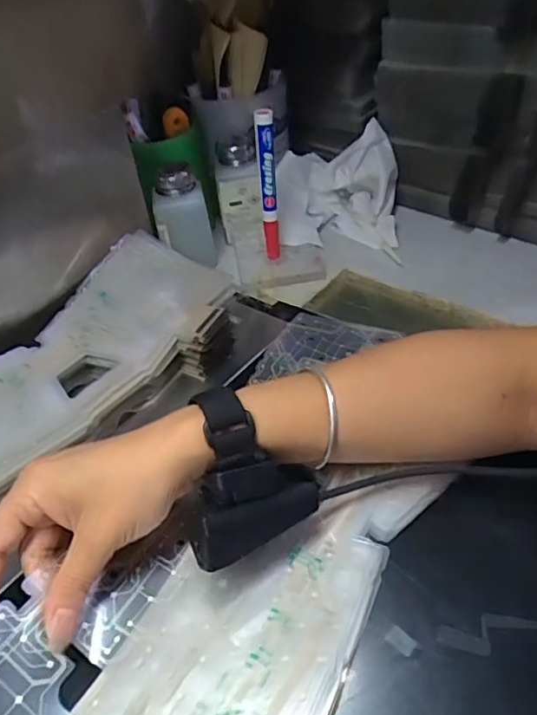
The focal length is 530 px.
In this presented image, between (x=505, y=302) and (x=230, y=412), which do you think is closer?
(x=230, y=412)

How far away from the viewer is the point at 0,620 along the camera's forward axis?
10.34 inches

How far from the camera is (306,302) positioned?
503mm

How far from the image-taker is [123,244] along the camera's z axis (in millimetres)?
499

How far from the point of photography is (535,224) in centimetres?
51.4

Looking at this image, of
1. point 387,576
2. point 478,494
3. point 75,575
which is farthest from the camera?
point 478,494

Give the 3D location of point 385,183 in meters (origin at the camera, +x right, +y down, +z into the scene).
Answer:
(0.127, -0.190, 0.577)

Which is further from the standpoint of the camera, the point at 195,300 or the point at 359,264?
the point at 359,264

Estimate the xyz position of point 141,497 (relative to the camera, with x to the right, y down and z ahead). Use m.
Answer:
(-0.065, 0.072, 0.273)

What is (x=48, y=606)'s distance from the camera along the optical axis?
0.881 feet

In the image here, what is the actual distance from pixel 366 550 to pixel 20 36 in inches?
23.23

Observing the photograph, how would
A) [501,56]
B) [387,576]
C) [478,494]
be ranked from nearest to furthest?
1. [387,576]
2. [478,494]
3. [501,56]

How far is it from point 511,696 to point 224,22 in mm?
578

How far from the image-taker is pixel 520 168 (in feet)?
1.568

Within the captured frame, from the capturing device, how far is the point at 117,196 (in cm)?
51.8

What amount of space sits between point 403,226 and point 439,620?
0.415m

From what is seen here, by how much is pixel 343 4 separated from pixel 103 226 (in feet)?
1.104

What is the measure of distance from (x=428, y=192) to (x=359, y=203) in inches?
2.90

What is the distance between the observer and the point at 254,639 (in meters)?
0.270

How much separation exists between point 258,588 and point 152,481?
0.085 metres

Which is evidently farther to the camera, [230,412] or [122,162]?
[122,162]

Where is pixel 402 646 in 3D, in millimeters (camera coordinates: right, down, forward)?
(68, 148, 272)

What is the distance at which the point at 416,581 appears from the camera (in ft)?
0.975
